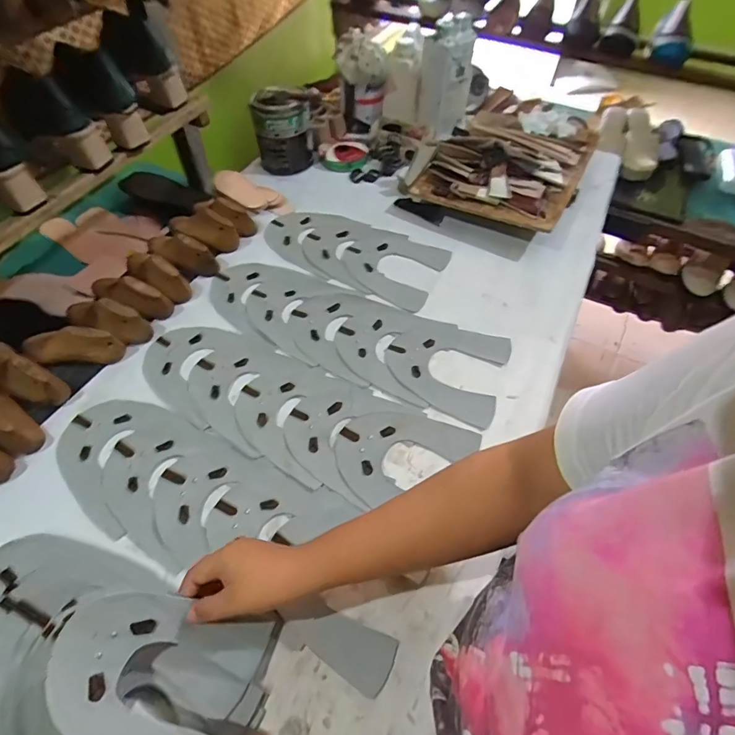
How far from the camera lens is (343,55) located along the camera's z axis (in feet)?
2.90

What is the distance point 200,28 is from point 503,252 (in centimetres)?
106.0

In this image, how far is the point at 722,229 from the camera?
1008 millimetres

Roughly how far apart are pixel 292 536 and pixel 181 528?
0.419 ft

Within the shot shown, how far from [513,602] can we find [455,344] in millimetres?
453

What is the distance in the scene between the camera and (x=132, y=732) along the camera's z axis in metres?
0.34

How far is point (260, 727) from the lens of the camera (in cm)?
40.1

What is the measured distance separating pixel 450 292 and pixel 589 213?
0.37 meters

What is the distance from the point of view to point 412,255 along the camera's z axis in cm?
76.8

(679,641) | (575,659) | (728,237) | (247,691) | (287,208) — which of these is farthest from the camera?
(728,237)

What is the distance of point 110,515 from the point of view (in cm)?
50.9

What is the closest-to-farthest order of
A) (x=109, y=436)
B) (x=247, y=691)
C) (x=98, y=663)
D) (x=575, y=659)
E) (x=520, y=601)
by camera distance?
1. (x=575, y=659)
2. (x=520, y=601)
3. (x=98, y=663)
4. (x=247, y=691)
5. (x=109, y=436)

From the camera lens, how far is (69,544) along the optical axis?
0.48 m

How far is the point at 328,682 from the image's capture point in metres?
0.42

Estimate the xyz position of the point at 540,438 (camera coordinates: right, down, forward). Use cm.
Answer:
(14.1, 5.8, 36.4)

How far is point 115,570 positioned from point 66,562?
0.05m

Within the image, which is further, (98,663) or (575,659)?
(98,663)

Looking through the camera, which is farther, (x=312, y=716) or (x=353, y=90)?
(x=353, y=90)

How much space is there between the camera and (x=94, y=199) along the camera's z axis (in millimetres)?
1107

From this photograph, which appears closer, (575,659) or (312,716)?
(575,659)

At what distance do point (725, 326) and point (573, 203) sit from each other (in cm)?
69.1

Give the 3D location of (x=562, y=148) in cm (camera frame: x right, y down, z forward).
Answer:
(37.2, -41.8, 84.9)

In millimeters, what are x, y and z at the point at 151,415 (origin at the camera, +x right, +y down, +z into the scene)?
(-281, 62, 579)
